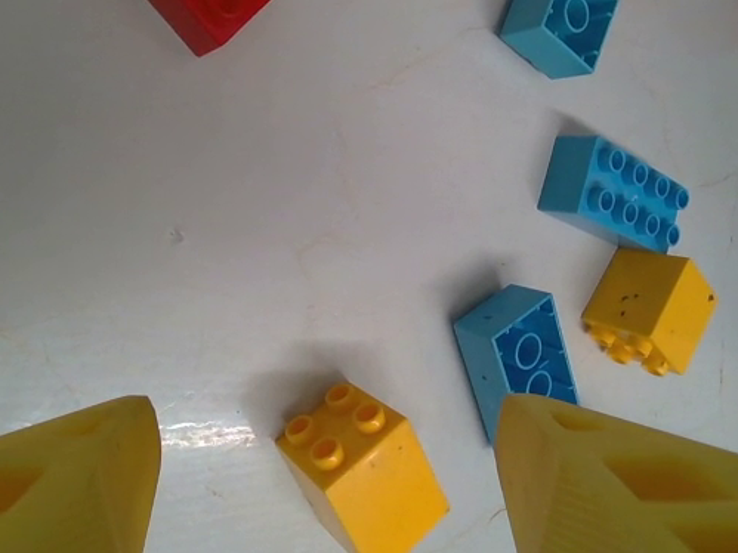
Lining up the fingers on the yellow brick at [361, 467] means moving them 1.0 cm to the right and 6.2 cm down.
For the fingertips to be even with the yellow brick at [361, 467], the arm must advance 4.4 cm.
